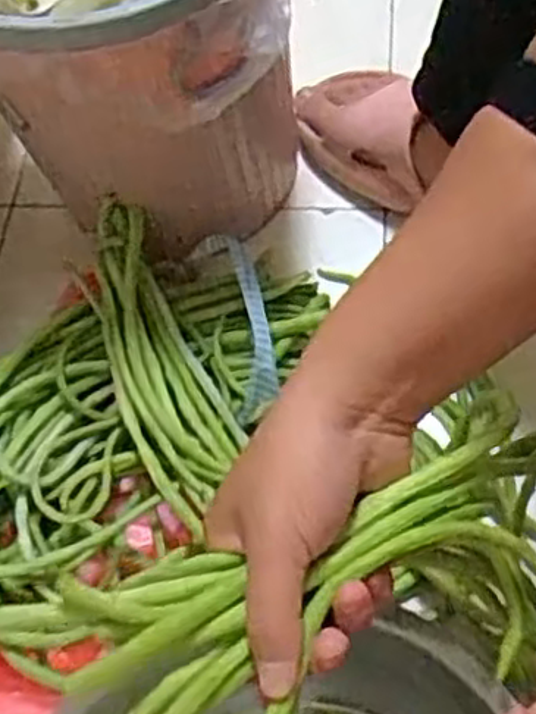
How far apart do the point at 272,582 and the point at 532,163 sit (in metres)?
0.18

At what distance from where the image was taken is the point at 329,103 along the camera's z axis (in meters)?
0.73

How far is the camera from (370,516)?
1.200ft

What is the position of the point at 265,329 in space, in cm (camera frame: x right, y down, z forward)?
(-0.1, -1.9, 65.0)

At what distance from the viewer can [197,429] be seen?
0.62 metres

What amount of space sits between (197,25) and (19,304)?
0.33 meters

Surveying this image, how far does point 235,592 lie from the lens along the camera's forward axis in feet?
1.21

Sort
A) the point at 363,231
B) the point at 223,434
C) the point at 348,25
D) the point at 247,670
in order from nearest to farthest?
the point at 247,670, the point at 223,434, the point at 363,231, the point at 348,25

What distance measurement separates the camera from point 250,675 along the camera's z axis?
366mm

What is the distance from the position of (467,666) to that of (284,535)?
0.578 feet

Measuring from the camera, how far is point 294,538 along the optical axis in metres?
0.35

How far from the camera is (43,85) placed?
50.5 centimetres

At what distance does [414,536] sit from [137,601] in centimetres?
10.9

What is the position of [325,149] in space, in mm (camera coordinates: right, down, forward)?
(44, -162, 723)

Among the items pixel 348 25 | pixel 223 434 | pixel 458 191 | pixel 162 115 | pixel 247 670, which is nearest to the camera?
pixel 458 191

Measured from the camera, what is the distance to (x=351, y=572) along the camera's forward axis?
0.36 meters

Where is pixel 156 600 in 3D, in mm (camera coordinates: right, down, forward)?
(-42, 92, 378)

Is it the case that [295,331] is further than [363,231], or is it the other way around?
[363,231]

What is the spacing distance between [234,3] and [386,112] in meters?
0.23

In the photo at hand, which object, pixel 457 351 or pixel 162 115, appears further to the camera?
pixel 162 115

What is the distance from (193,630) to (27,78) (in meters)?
0.30

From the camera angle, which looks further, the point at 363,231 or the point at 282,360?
the point at 363,231

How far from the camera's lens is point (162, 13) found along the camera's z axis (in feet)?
1.55
